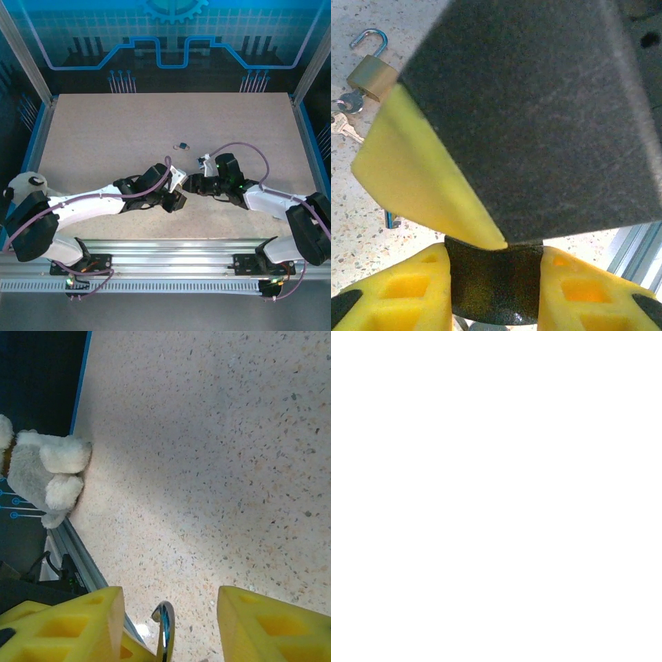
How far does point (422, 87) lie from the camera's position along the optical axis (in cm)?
3.8

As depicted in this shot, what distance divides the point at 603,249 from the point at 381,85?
214 millimetres

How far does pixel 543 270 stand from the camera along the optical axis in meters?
0.074

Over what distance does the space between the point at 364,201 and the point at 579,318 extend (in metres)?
0.151

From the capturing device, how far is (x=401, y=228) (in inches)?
6.85

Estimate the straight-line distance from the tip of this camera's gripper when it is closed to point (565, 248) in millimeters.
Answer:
135

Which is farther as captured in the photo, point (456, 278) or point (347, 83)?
point (347, 83)

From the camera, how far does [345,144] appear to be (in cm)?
17.1

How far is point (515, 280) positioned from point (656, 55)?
0.069 metres

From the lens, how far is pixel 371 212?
169 millimetres

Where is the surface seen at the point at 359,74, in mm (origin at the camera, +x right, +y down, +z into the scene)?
(-90, -60, 173)

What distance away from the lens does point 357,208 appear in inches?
6.54

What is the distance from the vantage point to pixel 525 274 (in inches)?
3.25

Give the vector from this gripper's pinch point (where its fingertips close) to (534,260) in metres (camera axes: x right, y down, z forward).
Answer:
(0.012, -0.005, -0.010)

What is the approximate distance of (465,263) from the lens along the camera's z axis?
82 millimetres

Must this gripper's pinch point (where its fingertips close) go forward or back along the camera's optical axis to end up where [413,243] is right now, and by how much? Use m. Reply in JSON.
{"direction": "forward", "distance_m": 0.081}

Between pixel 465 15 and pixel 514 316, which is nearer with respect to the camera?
pixel 465 15

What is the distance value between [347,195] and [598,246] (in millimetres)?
194

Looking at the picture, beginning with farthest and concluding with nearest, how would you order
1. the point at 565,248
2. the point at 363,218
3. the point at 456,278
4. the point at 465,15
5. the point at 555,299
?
the point at 565,248 → the point at 363,218 → the point at 456,278 → the point at 555,299 → the point at 465,15

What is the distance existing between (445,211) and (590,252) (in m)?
0.204

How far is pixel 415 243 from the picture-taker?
17.5 centimetres

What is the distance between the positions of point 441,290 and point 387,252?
12.0cm

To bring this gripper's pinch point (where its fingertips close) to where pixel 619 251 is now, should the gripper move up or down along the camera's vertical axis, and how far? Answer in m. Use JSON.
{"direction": "down", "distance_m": 0.040}

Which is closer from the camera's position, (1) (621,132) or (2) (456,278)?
(1) (621,132)

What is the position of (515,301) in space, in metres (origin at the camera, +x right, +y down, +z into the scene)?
(0.006, 0.042, 0.083)

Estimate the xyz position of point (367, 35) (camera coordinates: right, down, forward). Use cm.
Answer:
(-9.4, -9.4, 19.0)

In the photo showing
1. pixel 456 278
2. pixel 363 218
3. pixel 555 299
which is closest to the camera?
pixel 555 299
